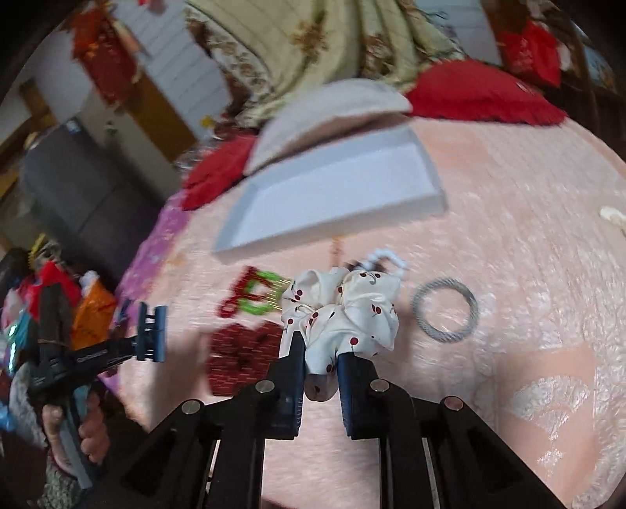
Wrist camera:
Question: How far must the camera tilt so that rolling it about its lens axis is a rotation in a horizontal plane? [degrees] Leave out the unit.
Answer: 50

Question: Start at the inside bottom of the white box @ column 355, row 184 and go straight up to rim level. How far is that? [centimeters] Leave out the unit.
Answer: 3

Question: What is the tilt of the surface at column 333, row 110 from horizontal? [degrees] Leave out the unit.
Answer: 33

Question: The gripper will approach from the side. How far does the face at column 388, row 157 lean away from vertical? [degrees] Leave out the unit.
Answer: 89

